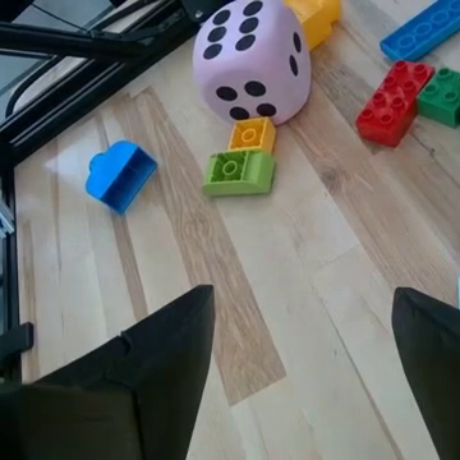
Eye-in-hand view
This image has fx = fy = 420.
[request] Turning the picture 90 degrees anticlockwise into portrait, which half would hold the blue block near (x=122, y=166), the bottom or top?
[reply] bottom
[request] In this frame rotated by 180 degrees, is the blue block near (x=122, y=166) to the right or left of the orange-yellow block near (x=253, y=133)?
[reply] right
